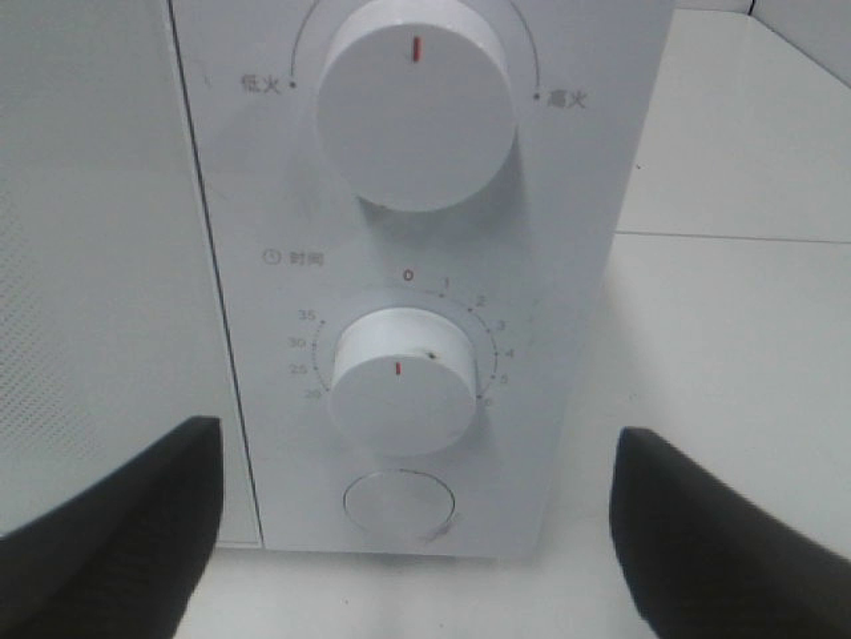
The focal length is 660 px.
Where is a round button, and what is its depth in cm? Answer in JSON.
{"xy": [396, 505], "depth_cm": 21.2}
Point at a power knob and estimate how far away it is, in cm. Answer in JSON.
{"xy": [415, 100], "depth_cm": 11.8}
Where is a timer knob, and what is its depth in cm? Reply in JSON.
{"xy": [402, 378], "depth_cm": 15.8}
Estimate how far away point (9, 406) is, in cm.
19.1
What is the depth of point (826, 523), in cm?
27.0
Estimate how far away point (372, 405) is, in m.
0.164
